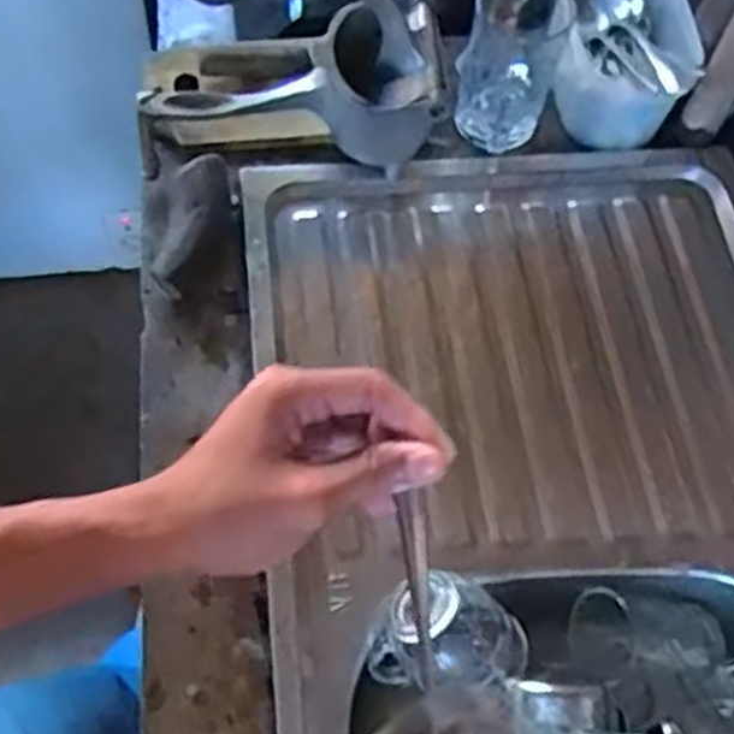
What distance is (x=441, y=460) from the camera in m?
0.40

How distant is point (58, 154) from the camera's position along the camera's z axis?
4.666 feet

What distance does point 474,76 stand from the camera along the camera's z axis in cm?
79.7

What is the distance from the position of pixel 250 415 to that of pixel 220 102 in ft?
1.39

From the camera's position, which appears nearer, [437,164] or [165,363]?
[165,363]

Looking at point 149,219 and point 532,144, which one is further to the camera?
point 532,144

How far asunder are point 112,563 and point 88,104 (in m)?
1.10

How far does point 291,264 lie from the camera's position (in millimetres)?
748

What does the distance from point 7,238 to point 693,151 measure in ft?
3.93

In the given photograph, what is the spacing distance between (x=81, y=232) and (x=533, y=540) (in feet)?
3.84

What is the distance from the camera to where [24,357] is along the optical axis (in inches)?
64.53

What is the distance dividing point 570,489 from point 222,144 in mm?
380

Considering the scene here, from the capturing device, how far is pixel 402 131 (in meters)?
0.70

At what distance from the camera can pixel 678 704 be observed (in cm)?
64.1

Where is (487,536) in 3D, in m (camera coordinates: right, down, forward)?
(0.076, 0.110, 0.645)

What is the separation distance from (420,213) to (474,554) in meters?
0.28

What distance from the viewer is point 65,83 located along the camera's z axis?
1293mm

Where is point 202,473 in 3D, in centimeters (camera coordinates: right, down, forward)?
(-6.9, 4.3, 38.2)

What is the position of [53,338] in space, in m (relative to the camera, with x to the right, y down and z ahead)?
(-0.576, -0.052, 1.644)

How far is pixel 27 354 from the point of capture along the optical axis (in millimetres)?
1638
